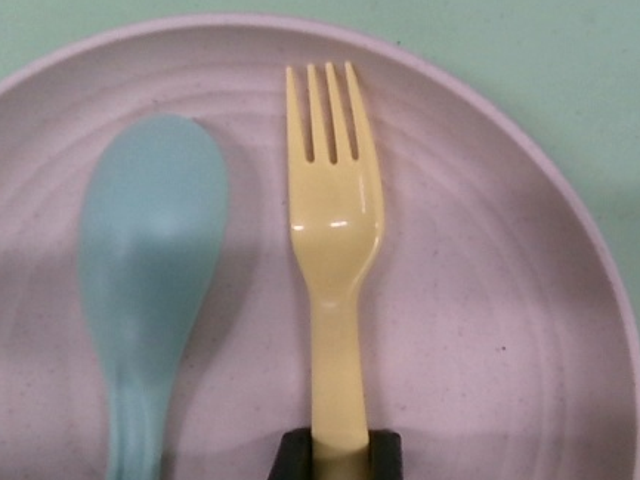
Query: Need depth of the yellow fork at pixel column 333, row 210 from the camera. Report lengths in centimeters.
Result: about 14.7 centimetres
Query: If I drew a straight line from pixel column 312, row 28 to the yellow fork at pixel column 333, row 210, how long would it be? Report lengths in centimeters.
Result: about 4.4 centimetres
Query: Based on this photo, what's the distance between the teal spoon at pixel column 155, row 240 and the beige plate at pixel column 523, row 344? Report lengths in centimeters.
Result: about 10.0 centimetres
